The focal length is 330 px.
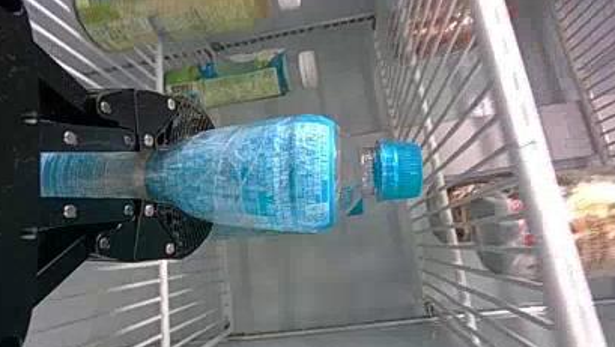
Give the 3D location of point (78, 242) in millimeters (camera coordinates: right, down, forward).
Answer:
(-84, 25, 121)

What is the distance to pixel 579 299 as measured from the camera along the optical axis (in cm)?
12.8

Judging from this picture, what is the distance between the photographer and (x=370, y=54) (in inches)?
21.04

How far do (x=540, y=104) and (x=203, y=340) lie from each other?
59.7 centimetres

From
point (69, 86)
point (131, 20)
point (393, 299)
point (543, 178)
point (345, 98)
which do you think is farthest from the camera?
point (345, 98)

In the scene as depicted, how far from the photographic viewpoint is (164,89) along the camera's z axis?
381mm

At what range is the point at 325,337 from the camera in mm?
420

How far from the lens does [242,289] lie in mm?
501

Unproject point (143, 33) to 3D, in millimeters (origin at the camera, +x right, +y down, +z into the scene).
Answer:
(-135, -116, 270)

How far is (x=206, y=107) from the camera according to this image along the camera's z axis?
0.39 meters

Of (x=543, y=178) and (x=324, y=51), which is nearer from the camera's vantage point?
(x=543, y=178)

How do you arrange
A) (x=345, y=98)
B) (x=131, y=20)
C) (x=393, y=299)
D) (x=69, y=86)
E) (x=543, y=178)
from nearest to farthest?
(x=69, y=86)
(x=543, y=178)
(x=131, y=20)
(x=393, y=299)
(x=345, y=98)

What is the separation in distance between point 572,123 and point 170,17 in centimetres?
54.1

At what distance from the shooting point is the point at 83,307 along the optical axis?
1.756 ft

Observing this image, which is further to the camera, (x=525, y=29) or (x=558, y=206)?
(x=525, y=29)

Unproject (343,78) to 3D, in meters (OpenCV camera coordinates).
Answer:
(0.060, -0.157, 0.538)

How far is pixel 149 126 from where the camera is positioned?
0.477 feet

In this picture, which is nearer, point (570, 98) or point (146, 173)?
point (146, 173)

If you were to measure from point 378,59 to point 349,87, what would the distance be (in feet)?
0.21

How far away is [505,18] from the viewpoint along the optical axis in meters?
0.16

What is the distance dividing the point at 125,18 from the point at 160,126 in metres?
0.17

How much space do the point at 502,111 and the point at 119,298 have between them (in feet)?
1.93

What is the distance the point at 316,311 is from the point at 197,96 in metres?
0.34
